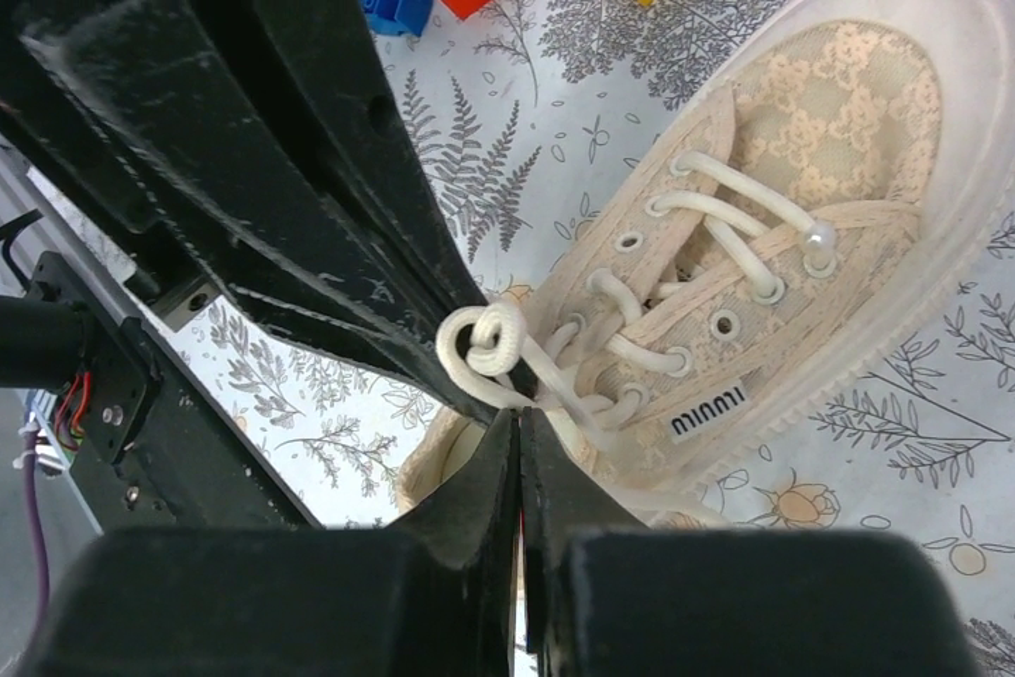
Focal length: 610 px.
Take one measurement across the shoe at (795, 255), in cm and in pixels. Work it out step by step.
True size ≈ 9.5 cm
Opposite edges: (673, 124), (885, 352)
Apparent size = √((885 − 673)² + (352 − 124)²) = 311 px
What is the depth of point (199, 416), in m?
0.376
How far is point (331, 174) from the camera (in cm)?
12.7
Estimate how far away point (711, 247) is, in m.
0.180
